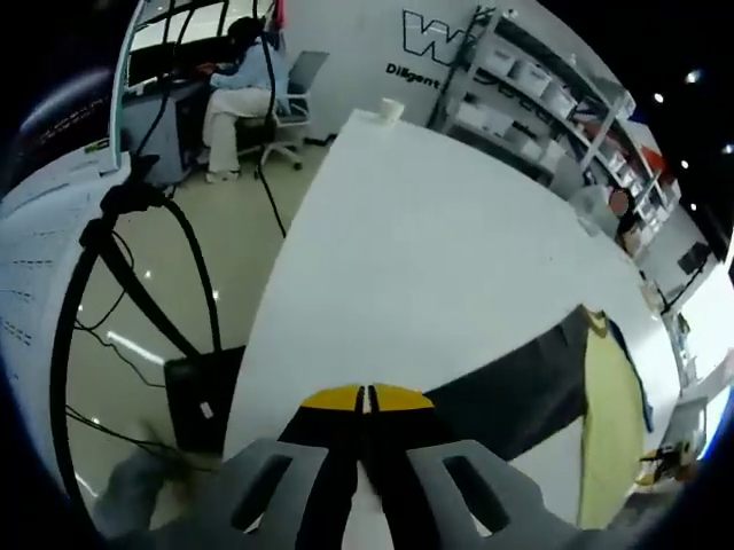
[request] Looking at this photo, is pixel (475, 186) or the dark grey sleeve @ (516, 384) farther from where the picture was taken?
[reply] Pixel (475, 186)
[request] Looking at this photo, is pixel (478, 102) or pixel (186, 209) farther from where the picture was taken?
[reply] Pixel (478, 102)
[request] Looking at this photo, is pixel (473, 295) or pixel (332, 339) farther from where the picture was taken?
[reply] Pixel (473, 295)
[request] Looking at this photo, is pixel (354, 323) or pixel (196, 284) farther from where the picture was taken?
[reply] Pixel (196, 284)
